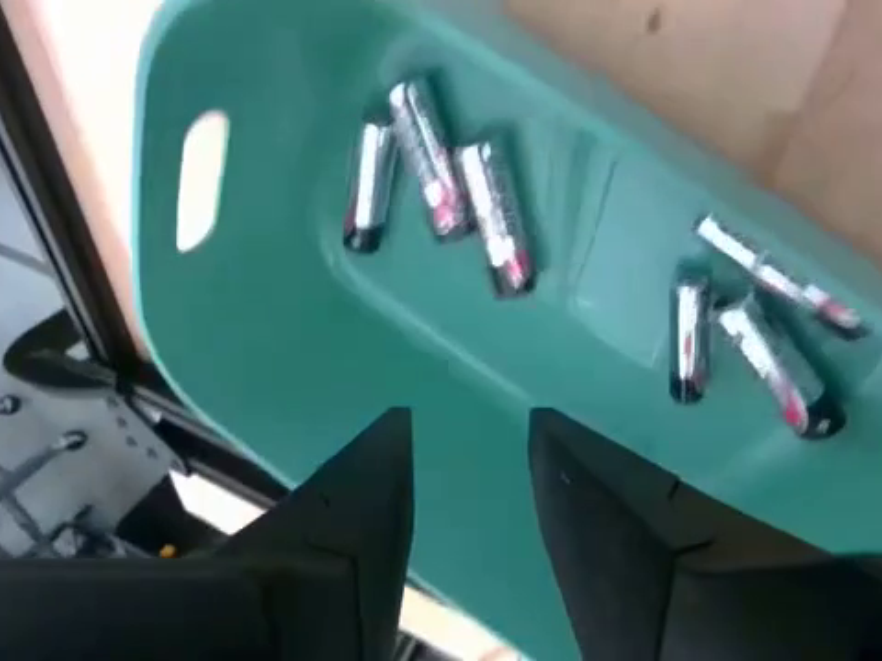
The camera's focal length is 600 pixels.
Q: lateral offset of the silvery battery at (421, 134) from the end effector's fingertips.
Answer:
left by 0.011 meters
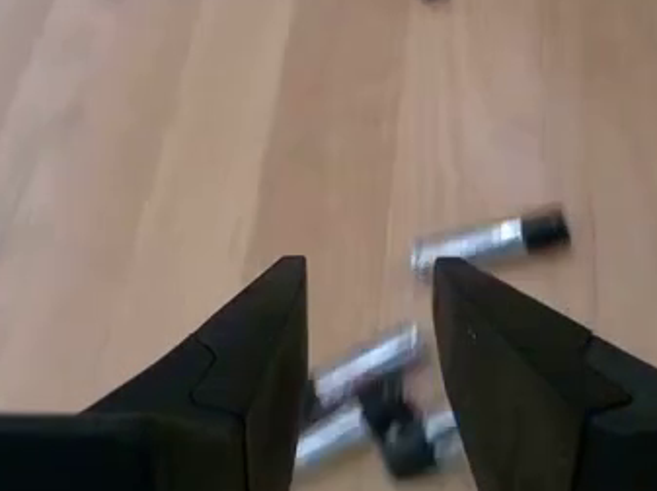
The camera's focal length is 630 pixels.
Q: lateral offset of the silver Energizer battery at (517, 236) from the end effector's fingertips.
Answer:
right by 0.041 meters
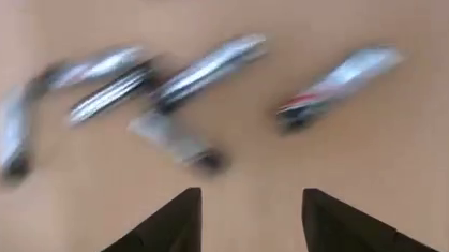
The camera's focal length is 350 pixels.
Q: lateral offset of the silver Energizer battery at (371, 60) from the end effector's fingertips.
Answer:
right by 0.049 meters
